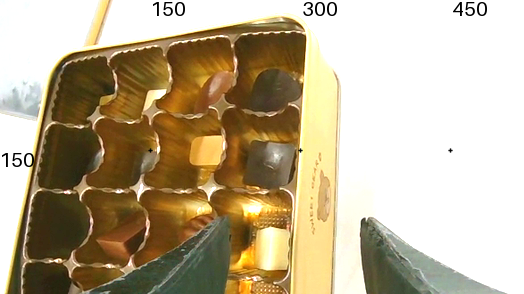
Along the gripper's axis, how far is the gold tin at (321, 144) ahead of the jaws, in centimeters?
Counting only the direction the gripper points, the gold tin at (321, 144) is ahead of the jaw tips by 6.1 centimetres.
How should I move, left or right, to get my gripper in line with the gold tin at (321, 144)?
The lateral correction needed for the gold tin at (321, 144) is to the right.
